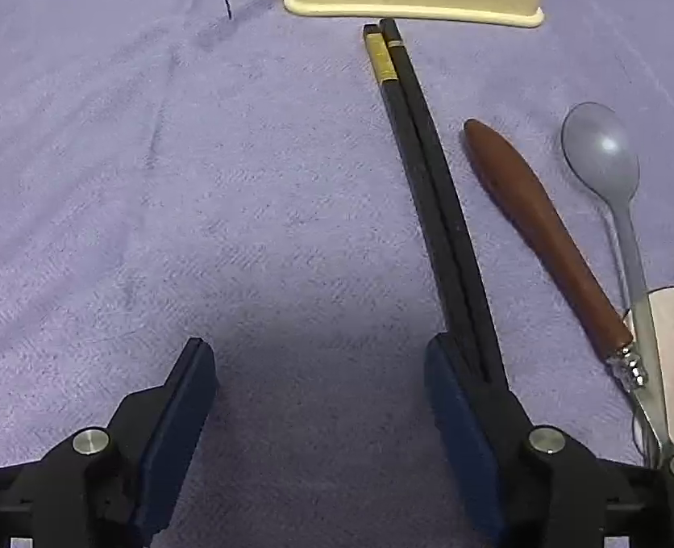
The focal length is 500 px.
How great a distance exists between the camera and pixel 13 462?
0.109 m

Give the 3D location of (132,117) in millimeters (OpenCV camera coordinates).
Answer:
(-79, -59, 173)

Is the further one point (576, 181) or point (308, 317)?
point (576, 181)

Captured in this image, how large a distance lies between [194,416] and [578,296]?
0.109 metres

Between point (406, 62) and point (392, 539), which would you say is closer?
point (392, 539)

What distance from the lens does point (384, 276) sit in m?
0.144

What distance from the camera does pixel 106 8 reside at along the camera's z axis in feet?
0.704

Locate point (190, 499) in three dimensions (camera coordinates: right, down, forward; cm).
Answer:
(-3.5, 5.7, 11.1)

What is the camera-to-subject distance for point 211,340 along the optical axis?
0.132 m

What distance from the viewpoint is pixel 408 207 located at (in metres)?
0.156

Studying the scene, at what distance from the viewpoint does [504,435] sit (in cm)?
8.2

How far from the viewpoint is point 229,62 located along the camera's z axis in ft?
0.621

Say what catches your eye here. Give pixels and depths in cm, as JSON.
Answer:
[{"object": "black chopsticks", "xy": [432, 195], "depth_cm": 15.2}]

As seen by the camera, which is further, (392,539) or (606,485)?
(392,539)

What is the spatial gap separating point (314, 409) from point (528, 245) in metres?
0.083

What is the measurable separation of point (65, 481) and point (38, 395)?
6.8 centimetres

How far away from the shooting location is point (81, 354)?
12.6 centimetres

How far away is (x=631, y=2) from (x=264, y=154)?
0.260 m
